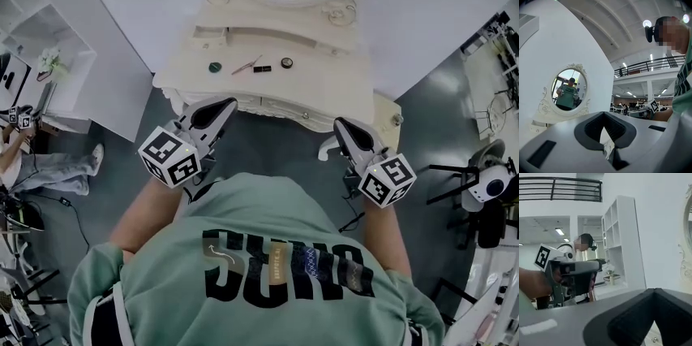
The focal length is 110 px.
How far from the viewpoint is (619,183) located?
5.944 feet

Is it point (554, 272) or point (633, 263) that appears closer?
point (554, 272)

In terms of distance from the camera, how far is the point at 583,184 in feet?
11.315

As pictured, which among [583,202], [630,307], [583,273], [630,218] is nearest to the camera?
[630,307]

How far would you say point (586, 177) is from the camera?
356.7 centimetres

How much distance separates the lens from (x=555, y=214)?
3.163 meters

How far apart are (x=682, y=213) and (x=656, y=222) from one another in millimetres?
371

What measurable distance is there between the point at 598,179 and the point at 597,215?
59.31 inches

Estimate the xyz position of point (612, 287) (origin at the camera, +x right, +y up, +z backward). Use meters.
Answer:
(0.075, -0.336, -1.427)

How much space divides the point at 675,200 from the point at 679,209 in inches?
3.51

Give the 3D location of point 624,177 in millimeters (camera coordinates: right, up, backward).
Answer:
(223, 1364, -1570)

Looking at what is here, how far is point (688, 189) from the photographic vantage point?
1.594 feet

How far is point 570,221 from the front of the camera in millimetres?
3225

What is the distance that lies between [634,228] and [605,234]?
2.557 feet

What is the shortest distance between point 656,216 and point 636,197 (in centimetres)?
51.6

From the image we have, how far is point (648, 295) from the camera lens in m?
0.100

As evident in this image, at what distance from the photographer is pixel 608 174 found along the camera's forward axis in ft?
8.572

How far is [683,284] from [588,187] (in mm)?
3958

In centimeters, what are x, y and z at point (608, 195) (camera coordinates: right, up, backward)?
(-3.2, 159.1, -264.1)

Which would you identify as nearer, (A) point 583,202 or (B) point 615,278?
(B) point 615,278

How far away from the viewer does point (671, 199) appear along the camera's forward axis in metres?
0.700

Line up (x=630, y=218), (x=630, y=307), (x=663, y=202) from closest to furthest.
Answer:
(x=630, y=307)
(x=663, y=202)
(x=630, y=218)

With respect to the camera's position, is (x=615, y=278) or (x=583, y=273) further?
(x=615, y=278)
